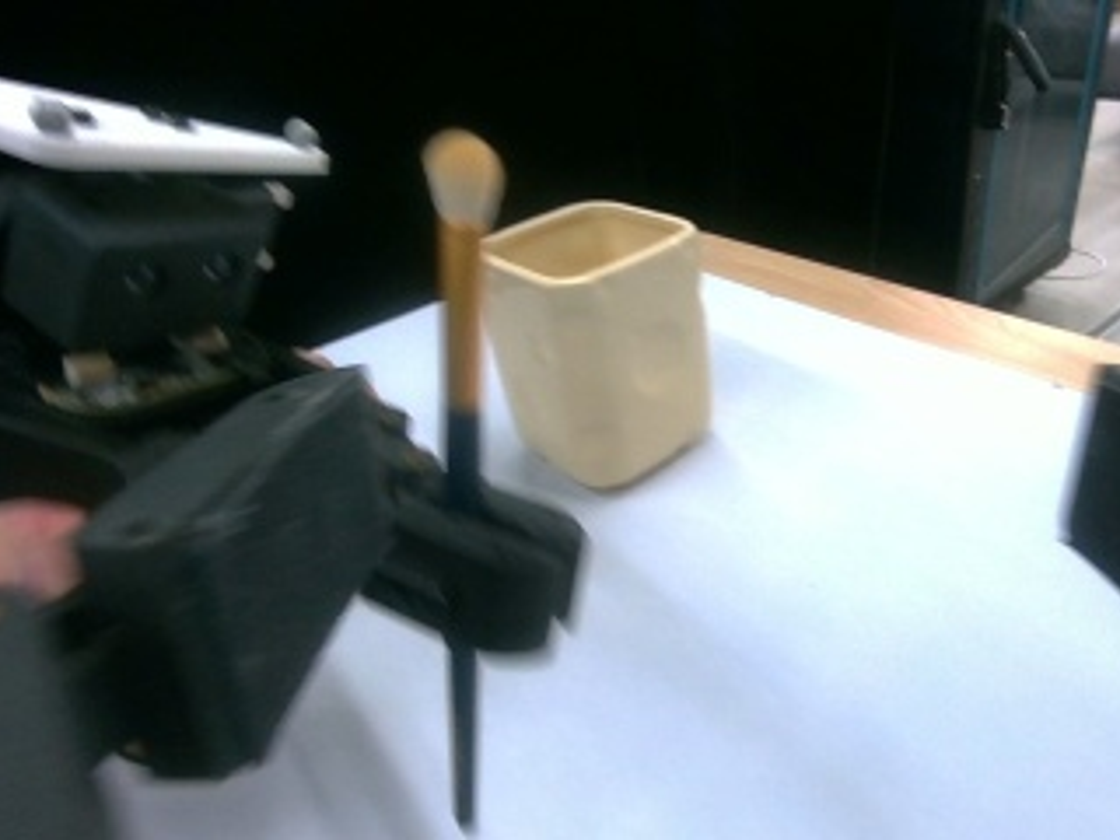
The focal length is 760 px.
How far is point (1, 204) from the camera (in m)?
0.146
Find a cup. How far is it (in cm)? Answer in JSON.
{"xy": [596, 327], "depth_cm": 31.0}
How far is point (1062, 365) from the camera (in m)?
0.453
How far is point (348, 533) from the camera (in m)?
0.080
